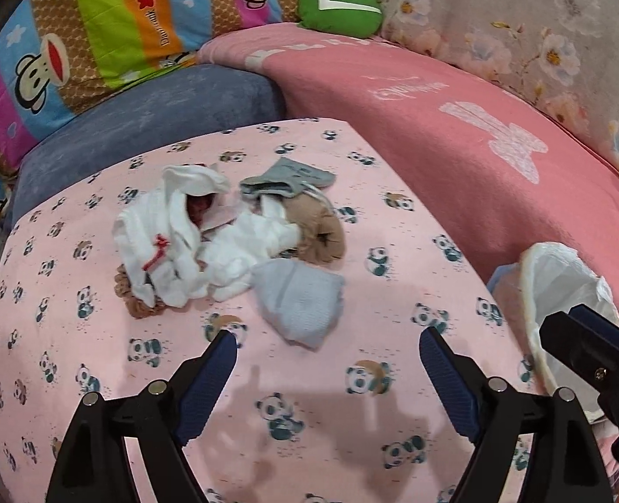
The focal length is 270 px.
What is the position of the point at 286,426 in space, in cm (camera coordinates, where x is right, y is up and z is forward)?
(-1.8, -12.1, 15.7)

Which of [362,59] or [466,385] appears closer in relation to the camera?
[466,385]

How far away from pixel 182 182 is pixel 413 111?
36.1 cm

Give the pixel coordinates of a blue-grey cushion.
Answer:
(148, 117)

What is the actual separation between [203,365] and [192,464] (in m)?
0.128

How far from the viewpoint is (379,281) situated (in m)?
0.229

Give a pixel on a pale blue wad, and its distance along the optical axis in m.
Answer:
(301, 300), 0.172 m

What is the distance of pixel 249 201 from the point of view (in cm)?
26.6

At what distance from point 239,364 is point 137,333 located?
0.318 feet

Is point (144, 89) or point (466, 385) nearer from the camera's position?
point (466, 385)

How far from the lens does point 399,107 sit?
0.376 m

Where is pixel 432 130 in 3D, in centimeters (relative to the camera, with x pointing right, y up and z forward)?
(18.3, 18.7, 34.8)

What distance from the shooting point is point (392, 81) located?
17.36 inches

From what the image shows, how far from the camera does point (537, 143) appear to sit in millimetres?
388

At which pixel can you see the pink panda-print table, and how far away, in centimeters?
[314, 431], 15.5 centimeters

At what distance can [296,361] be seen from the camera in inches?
7.32

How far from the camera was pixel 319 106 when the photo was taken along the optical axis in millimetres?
490

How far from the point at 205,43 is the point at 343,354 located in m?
0.998

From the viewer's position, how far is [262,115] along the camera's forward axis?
1.980 feet

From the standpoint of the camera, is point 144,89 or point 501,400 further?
point 144,89
